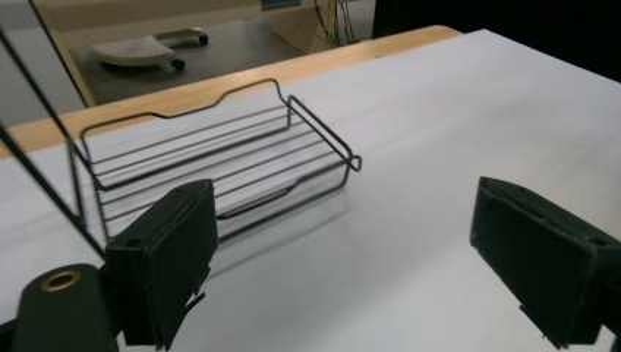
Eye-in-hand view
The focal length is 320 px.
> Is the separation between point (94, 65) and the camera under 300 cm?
Yes
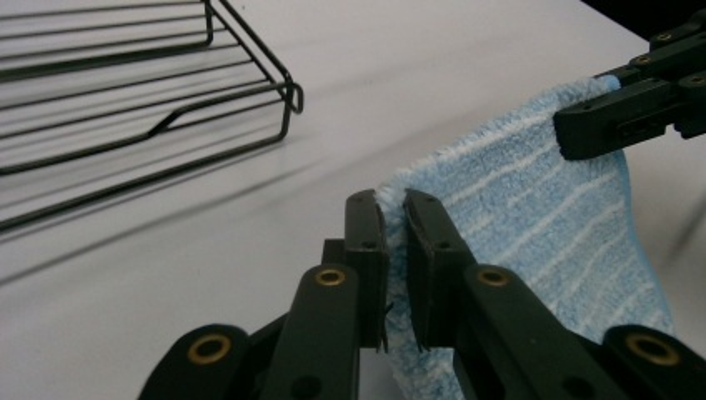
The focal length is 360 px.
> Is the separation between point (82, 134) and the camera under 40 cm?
Yes
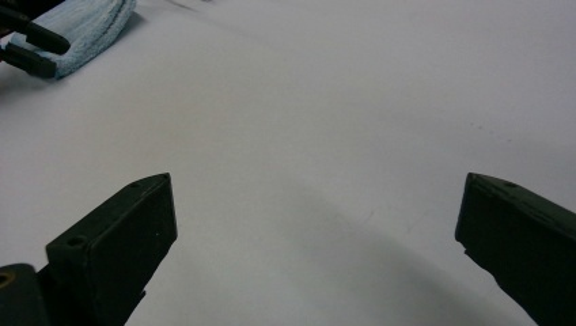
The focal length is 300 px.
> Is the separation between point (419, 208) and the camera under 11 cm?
No
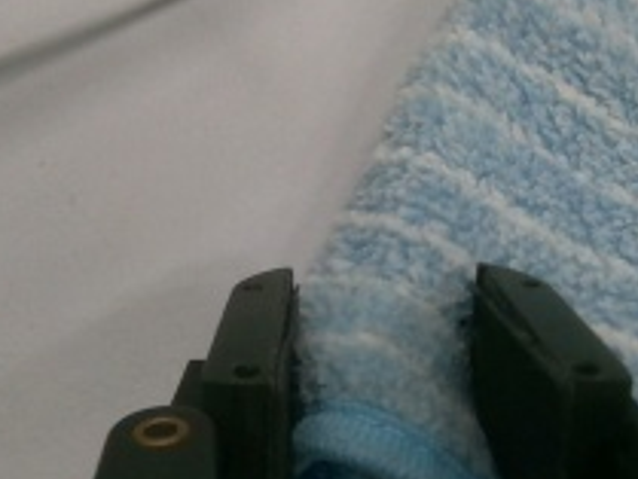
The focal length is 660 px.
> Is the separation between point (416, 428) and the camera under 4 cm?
No
